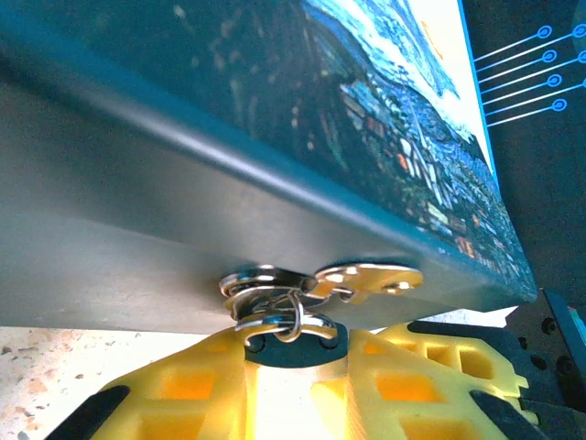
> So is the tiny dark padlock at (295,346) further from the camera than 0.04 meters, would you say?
Yes.
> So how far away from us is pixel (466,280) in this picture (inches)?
3.1 inches.
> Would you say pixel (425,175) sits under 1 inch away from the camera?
No.
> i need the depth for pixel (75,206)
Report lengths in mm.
41 millimeters.
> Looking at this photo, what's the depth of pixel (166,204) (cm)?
4.3 centimeters.
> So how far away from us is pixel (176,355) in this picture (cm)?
7.6 centimeters.
